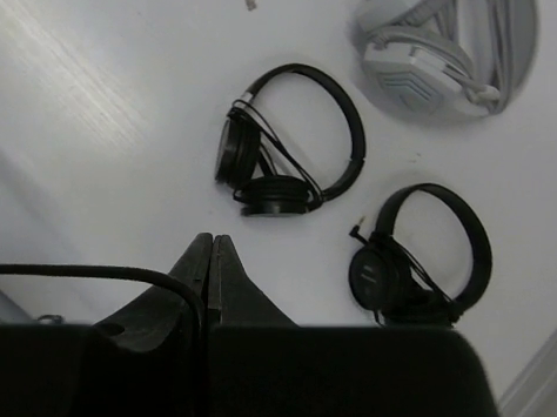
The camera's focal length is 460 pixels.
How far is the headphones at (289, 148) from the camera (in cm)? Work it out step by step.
Physical size: about 13.8 cm
Edges: (247, 91), (329, 200)
Size in the image = sqrt((329 - 247)^2 + (200 - 91)^2) = 136 px
Distance = focal length * physical size / size in the image = 460 * 13.8 / 136 = 46.7 cm
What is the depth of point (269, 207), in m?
0.428
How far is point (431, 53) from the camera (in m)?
0.417
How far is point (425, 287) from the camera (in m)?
0.505
